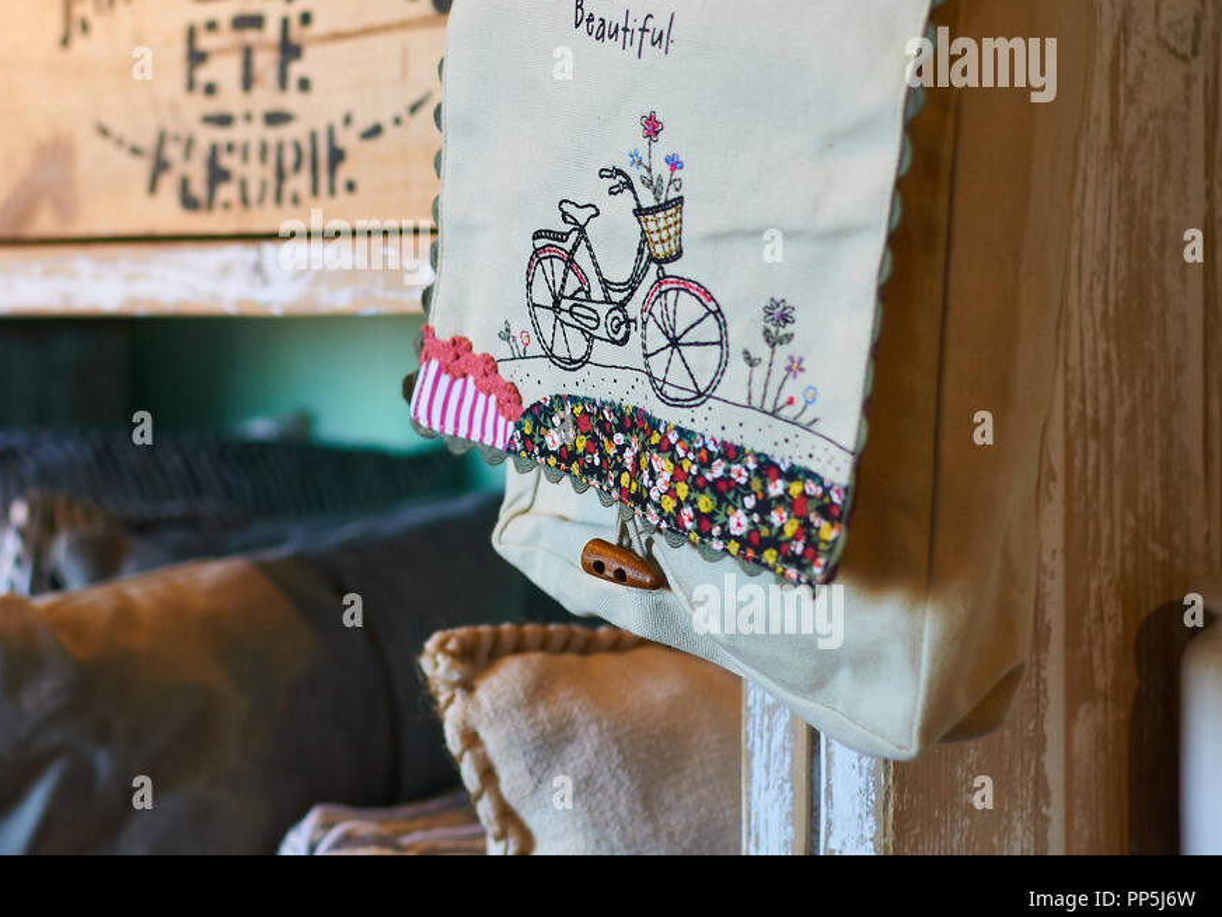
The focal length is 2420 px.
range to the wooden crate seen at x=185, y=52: 123.8 cm
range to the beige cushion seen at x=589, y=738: 111.6 cm
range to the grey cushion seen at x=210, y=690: 126.5 cm
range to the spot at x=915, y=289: 86.7 cm
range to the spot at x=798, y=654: 89.8 cm
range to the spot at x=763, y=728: 101.7 cm
